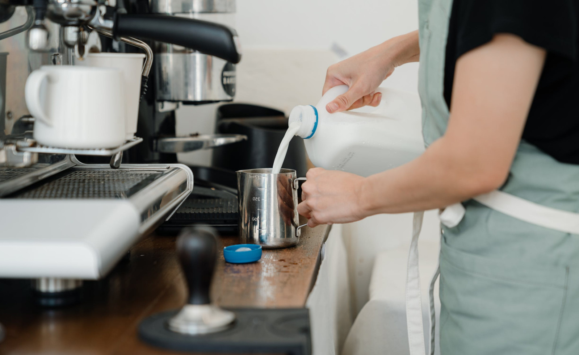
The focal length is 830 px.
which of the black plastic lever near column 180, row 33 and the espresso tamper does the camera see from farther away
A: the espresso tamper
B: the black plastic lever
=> B
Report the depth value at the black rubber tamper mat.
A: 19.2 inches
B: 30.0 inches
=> B
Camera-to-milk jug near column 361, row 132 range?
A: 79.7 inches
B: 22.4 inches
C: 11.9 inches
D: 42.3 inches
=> D
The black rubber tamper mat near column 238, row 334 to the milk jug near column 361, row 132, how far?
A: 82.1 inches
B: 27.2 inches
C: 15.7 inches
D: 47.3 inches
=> C
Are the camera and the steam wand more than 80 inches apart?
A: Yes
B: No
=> B
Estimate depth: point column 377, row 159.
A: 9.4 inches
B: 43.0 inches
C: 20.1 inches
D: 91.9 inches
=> B
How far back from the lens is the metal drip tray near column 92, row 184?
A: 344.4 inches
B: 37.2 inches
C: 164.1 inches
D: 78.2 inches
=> B
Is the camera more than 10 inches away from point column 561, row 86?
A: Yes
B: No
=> A
